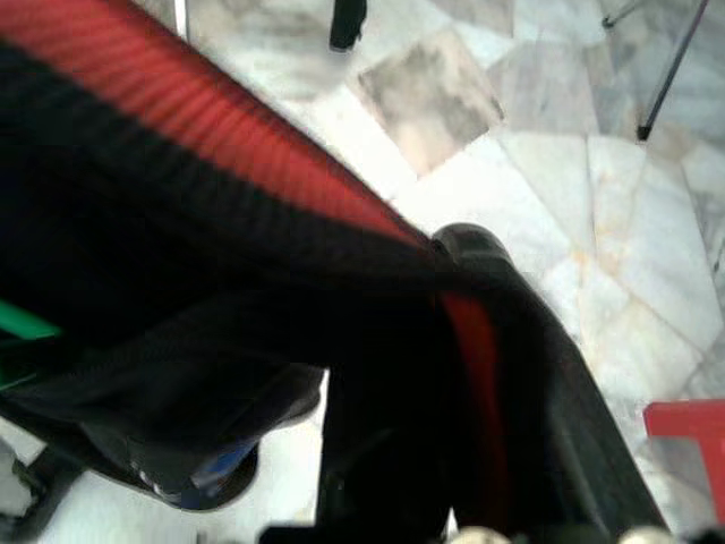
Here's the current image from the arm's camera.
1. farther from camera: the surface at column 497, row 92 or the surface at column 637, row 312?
the surface at column 497, row 92
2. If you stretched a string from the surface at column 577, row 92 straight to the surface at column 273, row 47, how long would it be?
around 721 mm
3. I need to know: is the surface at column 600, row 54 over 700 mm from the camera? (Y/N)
Y
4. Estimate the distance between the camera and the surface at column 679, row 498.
around 769 mm
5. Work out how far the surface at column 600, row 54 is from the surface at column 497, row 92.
around 323 mm
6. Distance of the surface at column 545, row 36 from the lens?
around 1151 mm
